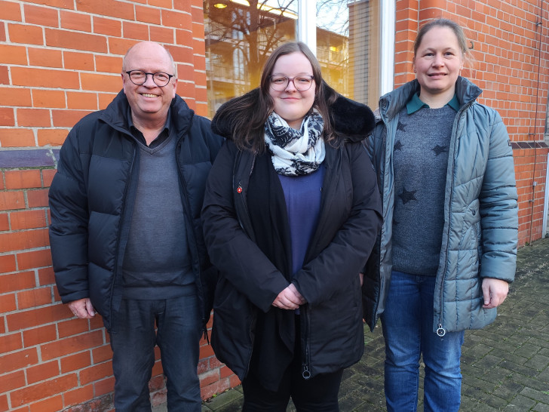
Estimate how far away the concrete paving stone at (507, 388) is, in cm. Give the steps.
Endpoints: (499, 377), (522, 389)
True span ≈ 18.7 cm
Apparent span = √((522 - 499)² + (389 - 377)²) = 26 px
Focal length ≈ 410 px
Depth = focal length · true span / apparent span = 410 · 18.7 / 26 = 294.9 cm
